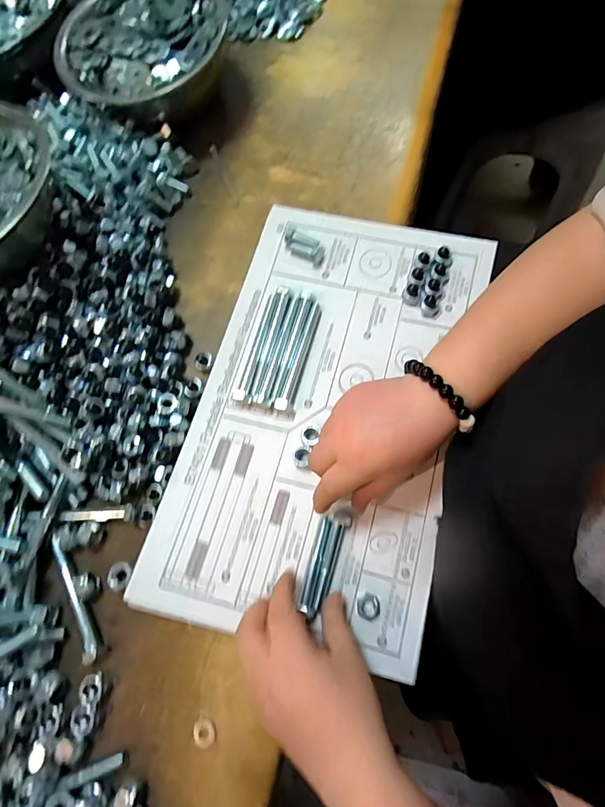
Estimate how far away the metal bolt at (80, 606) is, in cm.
32.5
